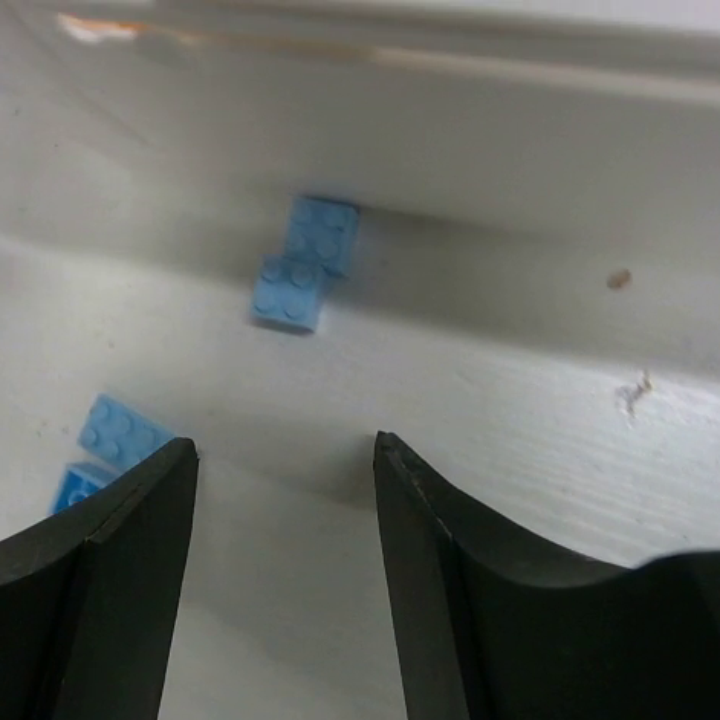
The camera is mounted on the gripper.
For the fingertips to be even with the light-blue lego at (116, 434), the arm must advance 0.013 meters.
Right now, the blue lego at (288, 298) is 0.037 meters from the gripper tips.
The lateral offset of the light-blue lego at (116, 434) from the gripper fingertips is 0.047 meters left.
